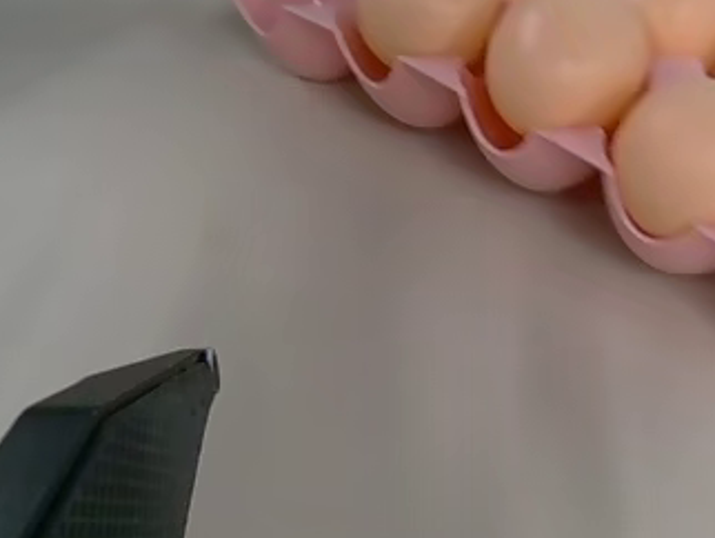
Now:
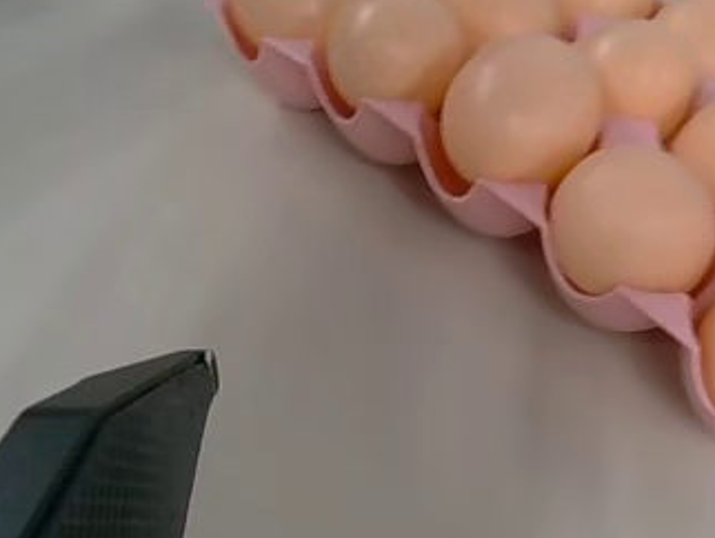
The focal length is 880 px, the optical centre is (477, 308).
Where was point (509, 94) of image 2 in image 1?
[556, 39]
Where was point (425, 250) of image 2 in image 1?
[472, 210]
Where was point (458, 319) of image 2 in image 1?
[519, 276]
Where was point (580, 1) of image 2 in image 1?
out of view
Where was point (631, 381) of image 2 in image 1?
[702, 324]
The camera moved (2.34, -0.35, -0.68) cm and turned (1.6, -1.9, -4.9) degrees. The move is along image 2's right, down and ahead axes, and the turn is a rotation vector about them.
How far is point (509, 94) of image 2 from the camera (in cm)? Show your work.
In image 1: (556, 39)
Lens distortion: small
With the camera's turn undone = (556, 39) rotated by (-1.6, 1.9, 4.9) degrees = (606, 74)
Disparity in x = 606 - 509 = 97 px
Pixels from centre = 606 - 477 = 129 px
Depth = (focal length · move right - pixels from centre · move ahead) / disparity = (880 · 2.34 - 129 · (-0.68)) / 97 = (2059.2 - (-87.72)) / 97 = 2146.92 / 97 = 22.1 cm
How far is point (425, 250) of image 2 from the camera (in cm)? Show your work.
In image 1: (472, 210)
Lens distortion: small
With the camera's turn undone = (472, 210) rotated by (-1.6, 1.9, 4.9) degrees = (508, 236)
Disparity in x = 508 - 425 = 83 px
Pixels from centre = 508 - 477 = 31 px
Depth = (focal length · move right - pixels from centre · move ahead) / disparity = (880 · 2.34 - 31 · (-0.68)) / 83 = (2059.2 - (-21.08)) / 83 = 2080.28 / 83 = 25.1 cm
